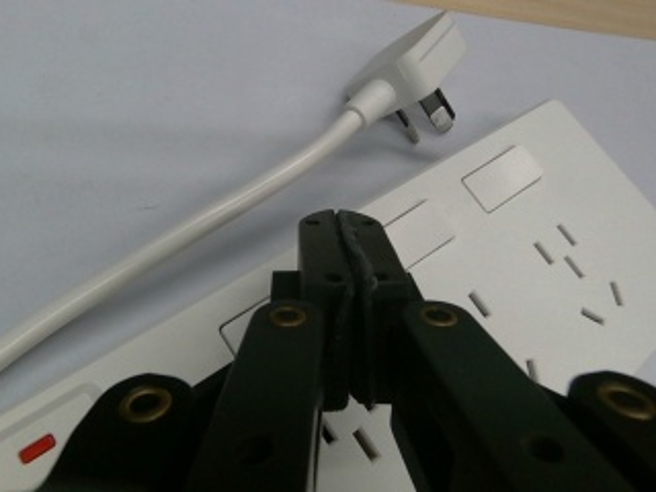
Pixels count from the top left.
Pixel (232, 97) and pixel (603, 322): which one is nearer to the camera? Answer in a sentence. Pixel (603, 322) is closer.
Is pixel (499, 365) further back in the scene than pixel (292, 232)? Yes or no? no
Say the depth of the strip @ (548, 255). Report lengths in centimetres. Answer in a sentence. I'd estimate 14.2 centimeters.
